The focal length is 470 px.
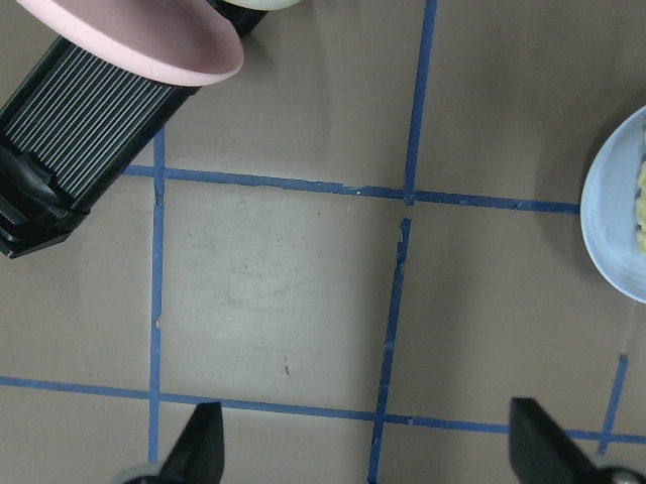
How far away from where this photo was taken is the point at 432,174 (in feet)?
1.45

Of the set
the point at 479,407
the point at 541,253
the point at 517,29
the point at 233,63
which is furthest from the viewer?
the point at 479,407

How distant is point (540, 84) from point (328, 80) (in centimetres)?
19.1

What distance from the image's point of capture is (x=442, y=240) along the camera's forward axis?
1.493ft

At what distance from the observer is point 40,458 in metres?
0.52

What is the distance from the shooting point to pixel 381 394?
19.35 inches

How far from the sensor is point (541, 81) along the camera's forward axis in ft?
1.38

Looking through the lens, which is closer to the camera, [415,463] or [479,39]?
[479,39]

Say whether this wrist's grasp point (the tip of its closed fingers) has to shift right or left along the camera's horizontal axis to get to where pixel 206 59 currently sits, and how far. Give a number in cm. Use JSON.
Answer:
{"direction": "left", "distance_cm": 10.0}

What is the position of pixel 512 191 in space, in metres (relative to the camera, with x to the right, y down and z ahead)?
(0.176, -0.050, 0.443)

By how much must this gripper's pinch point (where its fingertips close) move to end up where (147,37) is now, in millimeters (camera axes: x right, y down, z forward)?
(-133, -197, 156)

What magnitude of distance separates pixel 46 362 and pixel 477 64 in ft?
1.72

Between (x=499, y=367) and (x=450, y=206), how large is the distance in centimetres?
17.7

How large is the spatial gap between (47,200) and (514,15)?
1.484 feet

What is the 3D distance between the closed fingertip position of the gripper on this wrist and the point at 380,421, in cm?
36.6

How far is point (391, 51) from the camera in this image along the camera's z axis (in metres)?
0.42

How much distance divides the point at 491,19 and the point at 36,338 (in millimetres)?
542

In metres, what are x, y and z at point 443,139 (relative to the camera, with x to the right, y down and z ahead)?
(0.110, -0.097, 0.435)

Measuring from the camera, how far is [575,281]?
0.46m

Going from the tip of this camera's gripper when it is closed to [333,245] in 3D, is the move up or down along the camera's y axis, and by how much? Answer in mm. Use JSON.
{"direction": "up", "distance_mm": 56}

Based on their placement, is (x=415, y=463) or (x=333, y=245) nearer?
(x=333, y=245)

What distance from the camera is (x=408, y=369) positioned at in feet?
1.59

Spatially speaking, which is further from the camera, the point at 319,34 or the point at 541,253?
the point at 541,253

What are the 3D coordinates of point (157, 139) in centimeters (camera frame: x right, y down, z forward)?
(-15.8, -9.8, 44.1)

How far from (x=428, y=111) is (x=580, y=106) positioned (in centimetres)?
13.8

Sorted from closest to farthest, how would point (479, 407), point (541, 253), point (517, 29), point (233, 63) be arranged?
point (233, 63)
point (517, 29)
point (541, 253)
point (479, 407)

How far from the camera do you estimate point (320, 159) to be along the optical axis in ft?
1.45
